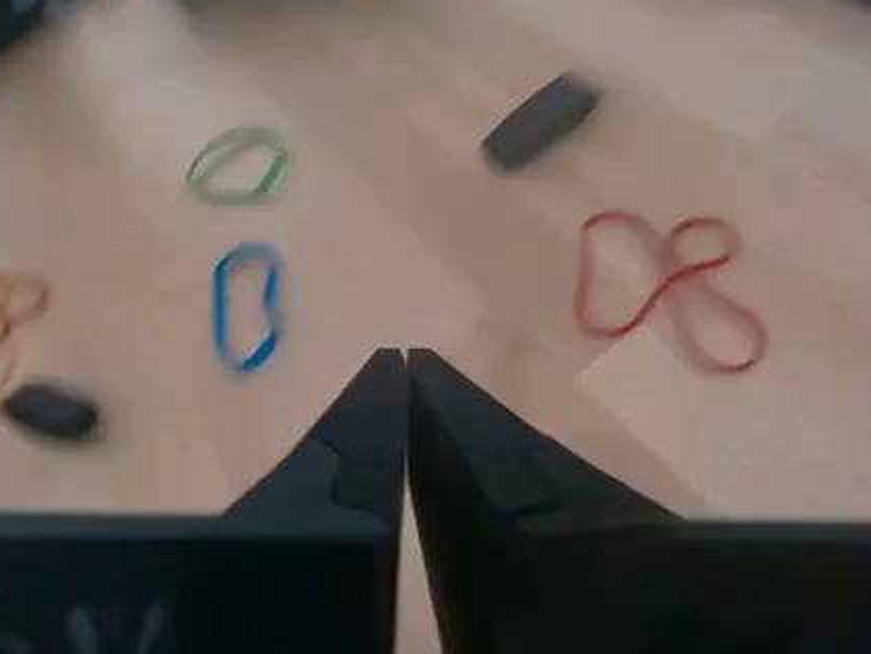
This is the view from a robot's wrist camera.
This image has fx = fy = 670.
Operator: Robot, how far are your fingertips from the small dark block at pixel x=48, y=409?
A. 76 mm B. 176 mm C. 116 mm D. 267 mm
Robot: D
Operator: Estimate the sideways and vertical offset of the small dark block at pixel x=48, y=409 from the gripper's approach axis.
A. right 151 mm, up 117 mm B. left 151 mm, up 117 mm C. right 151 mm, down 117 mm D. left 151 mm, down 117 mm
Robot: D
